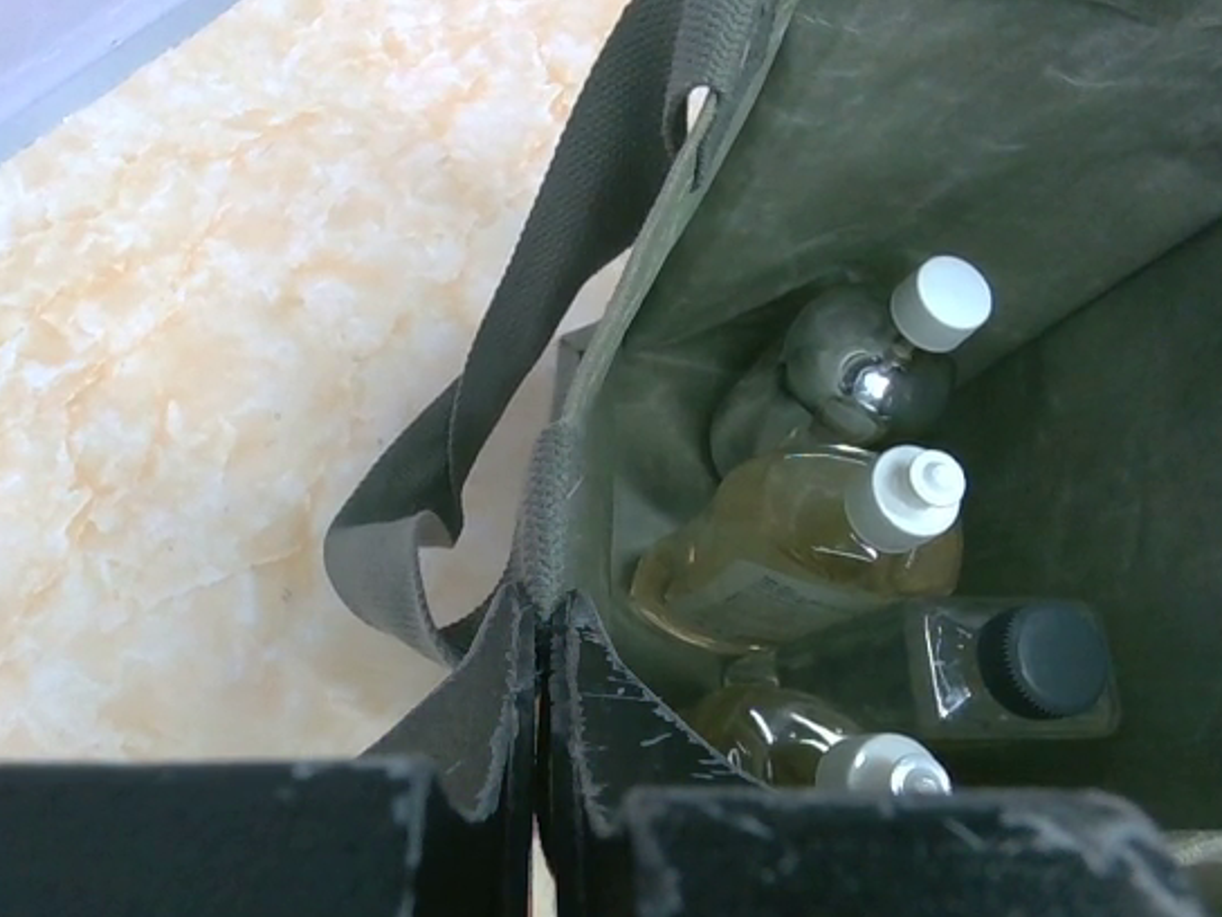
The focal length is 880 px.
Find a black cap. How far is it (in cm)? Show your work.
Pixel: (1043, 655)
Endpoints: (983, 673), (1109, 648)
Span in pixels = sqrt((1109 - 983)^2 + (673 - 648)^2) = 128 px
Real span ≈ 3.8 cm
Depth = focal length * real span / span in pixels = 880 * 3.8 / 128 = 26.1 cm
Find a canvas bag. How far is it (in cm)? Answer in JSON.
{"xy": [1034, 117], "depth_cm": 27.3}
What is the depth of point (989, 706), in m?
0.258
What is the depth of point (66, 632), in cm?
37.9
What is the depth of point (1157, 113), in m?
0.266
